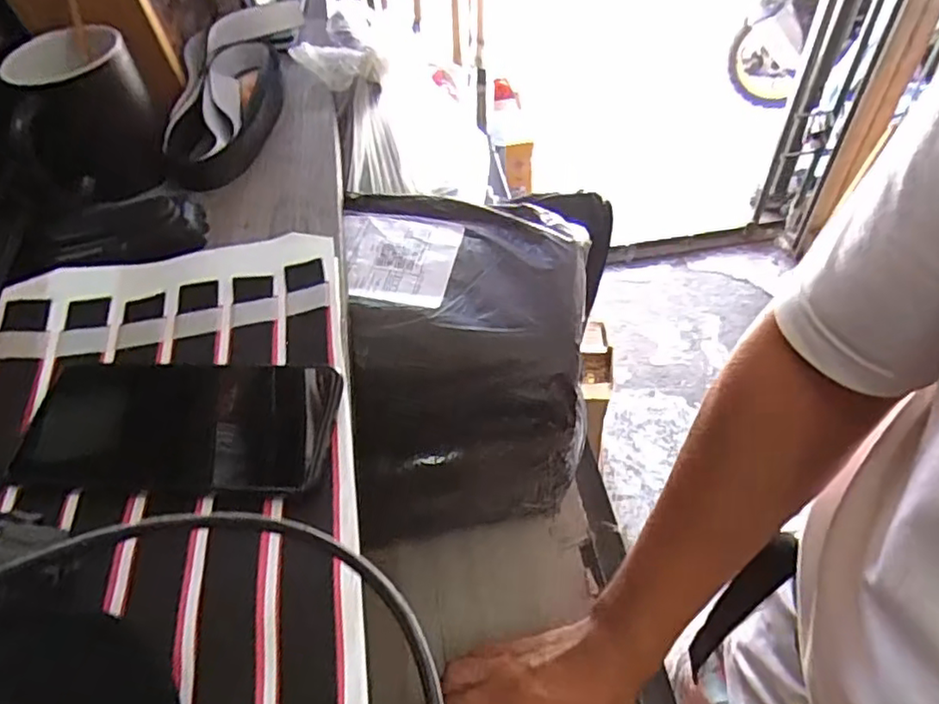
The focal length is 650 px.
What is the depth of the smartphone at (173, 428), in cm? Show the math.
Edge pixels: (29, 428), (332, 432)
True size across the view ≈ 16.3 cm
Apparent size = √((332 - 29)² + (432 - 428)²) = 303 px
Depth = focal length · true size / apparent size = 650 · 16.3 / 303 = 35.0 cm
